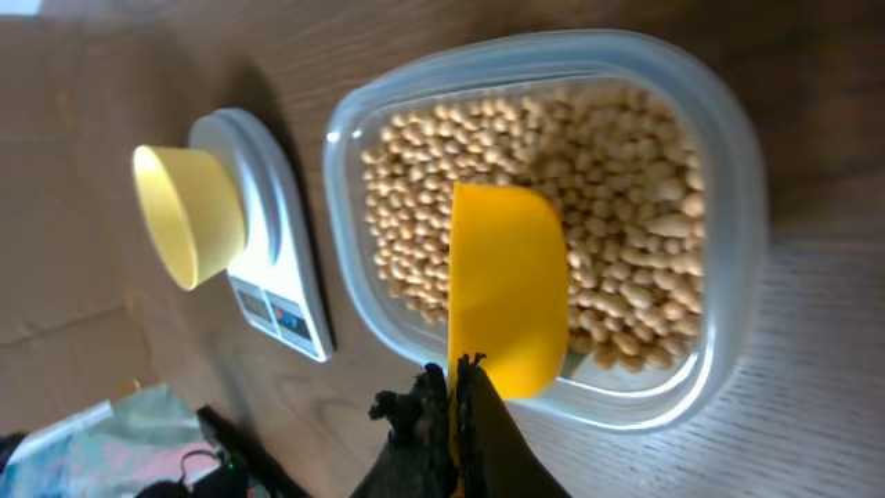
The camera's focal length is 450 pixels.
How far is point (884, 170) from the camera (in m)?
0.132
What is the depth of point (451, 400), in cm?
8.4
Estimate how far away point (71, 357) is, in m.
0.951
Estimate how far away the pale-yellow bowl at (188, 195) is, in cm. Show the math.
Real size ≈ 10.0 cm
Opposite edges: (171, 148), (215, 274)
Size in pixels = √((215 - 171)² + (274 - 148)²) = 133 px
Distance from the camera = focal length × real size / size in pixels = 450 × 10.0 / 133 = 33.8 cm
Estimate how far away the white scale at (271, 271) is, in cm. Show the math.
Real size ≈ 22.1 cm
Opposite edges: (225, 109), (299, 351)
Size in pixels = √((299 - 225)² + (351 - 109)²) = 253 px
Distance from the camera = focal length × real size / size in pixels = 450 × 22.1 / 253 = 39.3 cm
